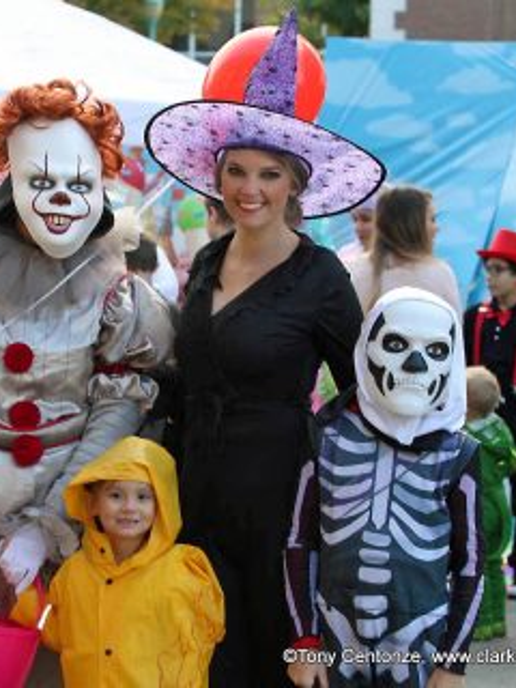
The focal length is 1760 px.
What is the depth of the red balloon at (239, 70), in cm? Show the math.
Edges: (209, 62), (326, 88)
Actual size: about 31.9 cm
Apparent size = sqrt((326 - 209)^2 + (88 - 62)^2) = 120 px
Depth = focal length * actual size / apparent size = 1760 * 31.9 / 120 = 467.9 cm
